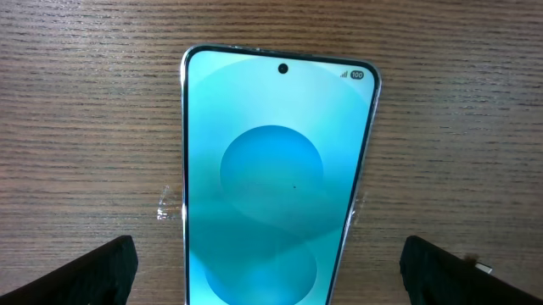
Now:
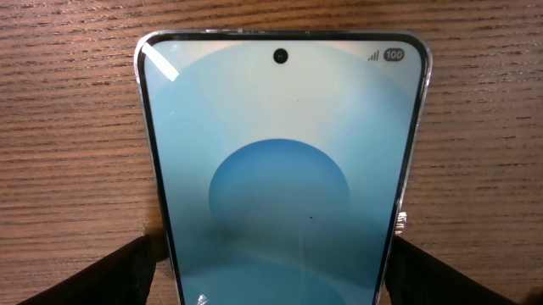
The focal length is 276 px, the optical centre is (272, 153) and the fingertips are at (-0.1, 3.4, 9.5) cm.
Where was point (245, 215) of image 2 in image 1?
[246, 182]
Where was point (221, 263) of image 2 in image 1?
[222, 221]
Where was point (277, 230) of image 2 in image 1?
[269, 196]
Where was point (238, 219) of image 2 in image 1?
[240, 185]
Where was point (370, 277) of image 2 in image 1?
[335, 240]
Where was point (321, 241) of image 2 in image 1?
[301, 207]
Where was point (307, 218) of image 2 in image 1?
[291, 187]
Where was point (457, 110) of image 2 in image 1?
[401, 118]
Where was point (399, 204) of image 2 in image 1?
[358, 182]
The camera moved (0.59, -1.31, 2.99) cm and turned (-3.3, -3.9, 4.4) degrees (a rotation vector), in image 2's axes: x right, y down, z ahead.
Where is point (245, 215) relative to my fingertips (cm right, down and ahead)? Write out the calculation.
Match in image 1: (246, 182)
Lens distortion: small
Without the rotation = (246, 182) rotated by (3.3, 3.9, -4.4) degrees = (267, 167)
Disparity in y = 167 − 215 = -48 px
Pixels from centre = 167 − 153 = 14 px
Depth = (focal length × move down − pixels from centre × move ahead) / disparity = (276 × (-1.31) − 14 × 2.99) / (-48) = (-361.56 − 41.86) / (-48) = -403.42 / (-48) = 8.4 cm
Right of the camera = (x − centre x) × depth / focal length = (245 − 272) × 8.4 / 276 = -0.8 cm
Down from the camera = (y − centre y) × depth / focal length = (215 − 153) × 8.4 / 276 = 1.9 cm
From the fingertips = (right, down, depth) − fingertips = (-0.8, 1.9, 8.4) − (-0.1, 3.4, 9.5) = (-0.7, -1.5, -1.1) cm
Between the fingers? maybe
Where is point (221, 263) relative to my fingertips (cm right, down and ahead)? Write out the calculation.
Match in image 1: (222, 221)
Lens distortion: small
Without the rotation = (222, 221) rotated by (3.3, 3.9, -4.4) degrees = (246, 207)
Disparity in y = 207 − 263 = -56 px
Pixels from centre = 207 − 153 = 54 px
Depth = (focal length × move down − pixels from centre × move ahead) / disparity = (276 × (-1.31) − 54 × 2.99) / (-56) = (-361.56 − 161.46) / (-56) = -523.02 / (-56) = 9.3 cm
Right of the camera = (x − centre x) × depth / focal length = (221 − 272) × 9.3 / 276 = -1.7 cm
Down from the camera = (y − centre y) × depth / focal length = (263 − 153) × 9.3 / 276 = 3.7 cm
From the fingertips = (right, down, depth) − fingertips = (-1.7, 3.7, 9.3) − (-0.1, 3.4, 9.5) = (-1.6, 0.3, -0.2) cm
Between the fingers? yes
